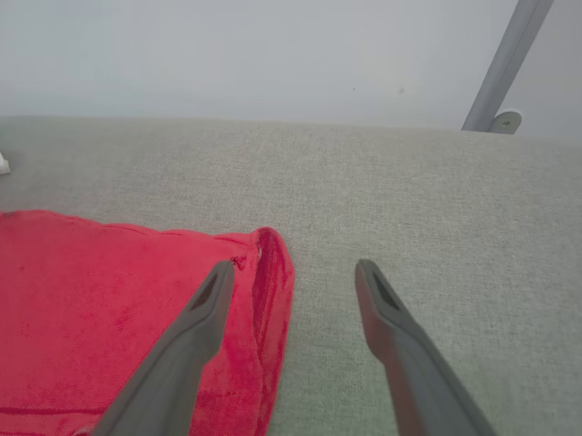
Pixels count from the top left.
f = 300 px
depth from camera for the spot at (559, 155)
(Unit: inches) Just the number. 10.9
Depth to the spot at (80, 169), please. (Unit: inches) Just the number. 10.4
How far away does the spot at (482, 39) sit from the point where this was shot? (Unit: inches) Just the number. 14.4
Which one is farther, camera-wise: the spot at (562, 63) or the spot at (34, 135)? spot at (562, 63)
